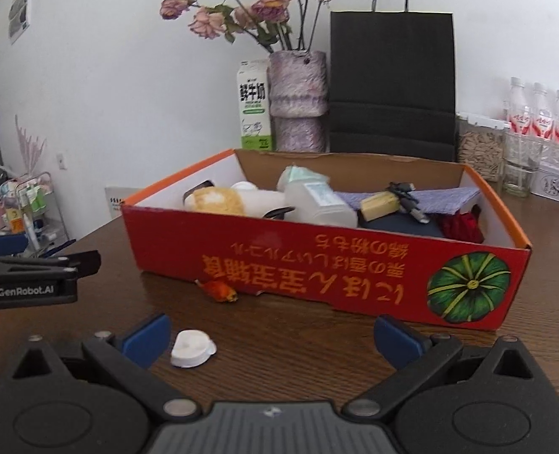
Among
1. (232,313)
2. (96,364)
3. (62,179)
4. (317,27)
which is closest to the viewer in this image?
(96,364)

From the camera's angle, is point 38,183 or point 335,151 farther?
point 38,183

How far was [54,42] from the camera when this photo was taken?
1.02m

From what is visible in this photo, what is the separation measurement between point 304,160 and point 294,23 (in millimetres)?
403

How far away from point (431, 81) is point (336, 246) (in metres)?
0.49

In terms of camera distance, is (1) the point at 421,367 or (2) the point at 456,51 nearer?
(1) the point at 421,367

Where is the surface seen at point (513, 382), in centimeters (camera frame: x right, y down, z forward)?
(5.7, 3.6, 5.2)

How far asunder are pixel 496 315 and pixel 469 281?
41 millimetres

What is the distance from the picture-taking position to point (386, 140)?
0.59 metres

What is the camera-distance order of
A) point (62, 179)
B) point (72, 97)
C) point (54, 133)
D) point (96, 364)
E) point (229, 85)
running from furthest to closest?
point (62, 179)
point (54, 133)
point (72, 97)
point (229, 85)
point (96, 364)

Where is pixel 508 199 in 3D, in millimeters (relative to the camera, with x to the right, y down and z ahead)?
(404, -53, 443)

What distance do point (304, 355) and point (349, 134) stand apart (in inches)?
20.70

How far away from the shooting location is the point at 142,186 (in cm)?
111.8

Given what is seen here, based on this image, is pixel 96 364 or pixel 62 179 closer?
pixel 96 364

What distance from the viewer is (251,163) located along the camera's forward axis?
456 mm

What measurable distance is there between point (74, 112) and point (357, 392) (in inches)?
59.81

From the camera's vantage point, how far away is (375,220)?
0.846ft

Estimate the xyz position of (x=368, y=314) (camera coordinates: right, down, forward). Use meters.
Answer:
(0.067, 0.064, 0.219)

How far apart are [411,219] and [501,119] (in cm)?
56.1

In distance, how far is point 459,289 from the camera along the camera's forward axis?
0.600 feet

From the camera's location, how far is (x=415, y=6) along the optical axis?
1.737ft

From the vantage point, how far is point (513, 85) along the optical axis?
48.5cm

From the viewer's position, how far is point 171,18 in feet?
1.95
